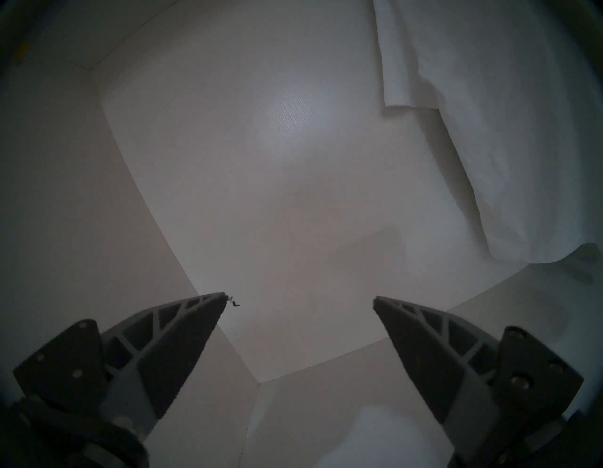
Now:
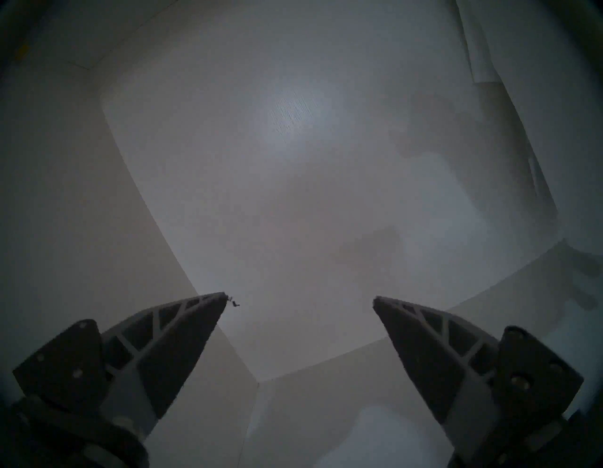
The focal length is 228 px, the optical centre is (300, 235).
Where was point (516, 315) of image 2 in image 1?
[515, 316]
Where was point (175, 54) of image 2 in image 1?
[176, 55]
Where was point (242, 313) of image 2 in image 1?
[242, 313]
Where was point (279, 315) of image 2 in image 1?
[279, 316]
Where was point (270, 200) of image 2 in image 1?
[271, 200]
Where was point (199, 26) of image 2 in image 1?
[199, 27]
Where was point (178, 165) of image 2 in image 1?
[178, 166]
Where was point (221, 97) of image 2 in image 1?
[221, 97]
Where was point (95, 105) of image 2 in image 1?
[95, 105]
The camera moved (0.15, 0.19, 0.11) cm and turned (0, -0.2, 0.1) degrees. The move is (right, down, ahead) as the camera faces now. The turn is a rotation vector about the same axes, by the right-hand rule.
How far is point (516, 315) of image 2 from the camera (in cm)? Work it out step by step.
Match in image 1: (515, 316)
Lens distortion: too large to triangulate
Depth by eye ≈ 41.8 cm
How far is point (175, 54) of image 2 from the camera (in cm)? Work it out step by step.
Match in image 1: (176, 55)
Lens distortion: too large to triangulate
Depth by eye ≈ 42.4 cm
